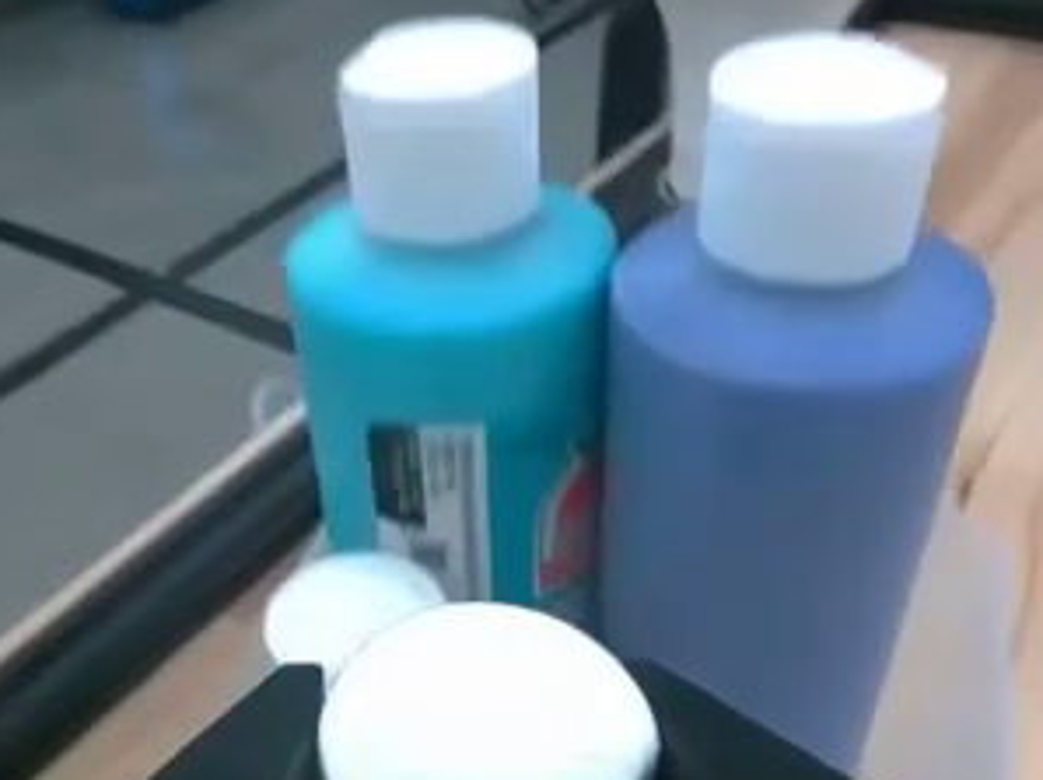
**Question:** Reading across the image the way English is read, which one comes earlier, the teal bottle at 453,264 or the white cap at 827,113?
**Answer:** The teal bottle

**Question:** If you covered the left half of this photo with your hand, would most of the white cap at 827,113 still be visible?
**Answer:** Yes

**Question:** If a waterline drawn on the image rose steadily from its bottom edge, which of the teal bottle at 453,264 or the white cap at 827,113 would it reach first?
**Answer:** The teal bottle

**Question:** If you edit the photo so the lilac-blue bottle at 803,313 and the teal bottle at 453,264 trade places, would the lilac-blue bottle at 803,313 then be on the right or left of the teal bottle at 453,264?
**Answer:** Left

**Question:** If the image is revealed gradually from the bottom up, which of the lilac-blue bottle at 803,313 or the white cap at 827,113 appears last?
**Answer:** The white cap

